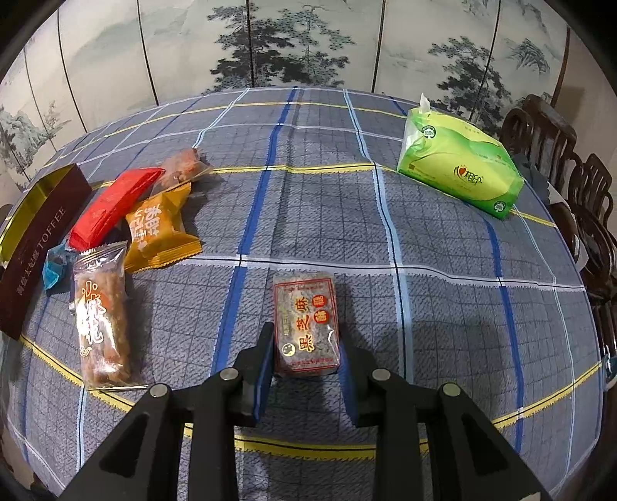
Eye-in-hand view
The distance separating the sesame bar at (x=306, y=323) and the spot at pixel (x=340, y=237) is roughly 0.076 m.
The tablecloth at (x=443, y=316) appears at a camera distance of 0.132 m.
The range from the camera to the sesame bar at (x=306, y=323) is 0.110 m.
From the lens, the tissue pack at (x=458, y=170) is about 0.172 m away.
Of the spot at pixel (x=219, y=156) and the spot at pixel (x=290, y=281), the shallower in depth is the spot at pixel (x=290, y=281).
